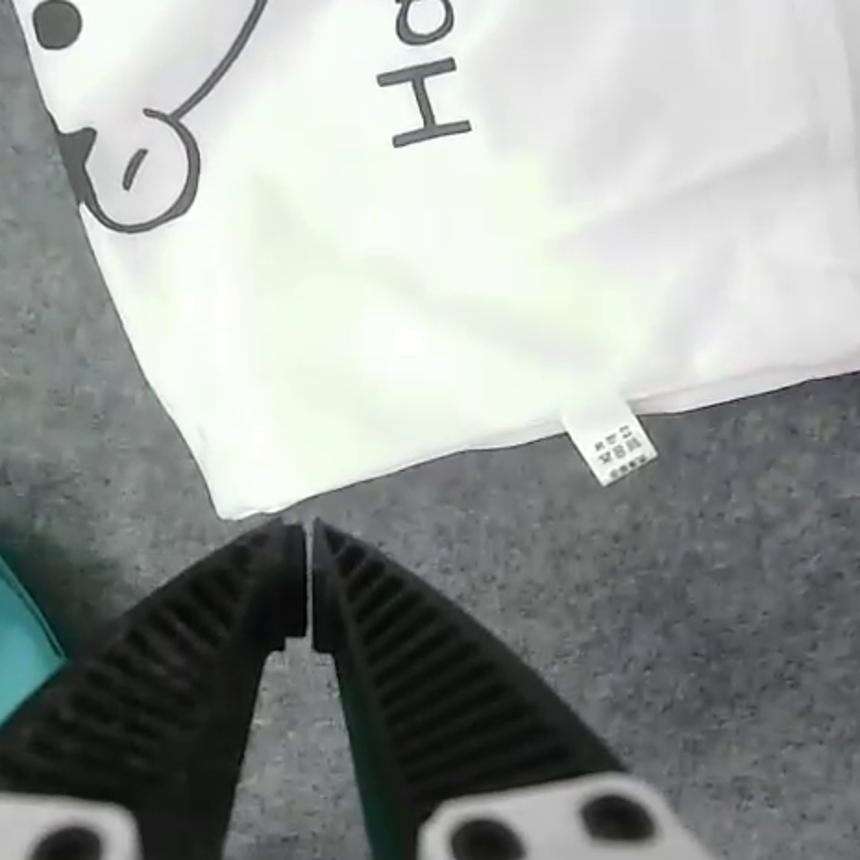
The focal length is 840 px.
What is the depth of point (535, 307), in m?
0.188
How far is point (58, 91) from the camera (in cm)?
18.2
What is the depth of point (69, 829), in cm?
7.3
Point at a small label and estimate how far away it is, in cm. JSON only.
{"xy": [616, 444], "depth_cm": 18.2}
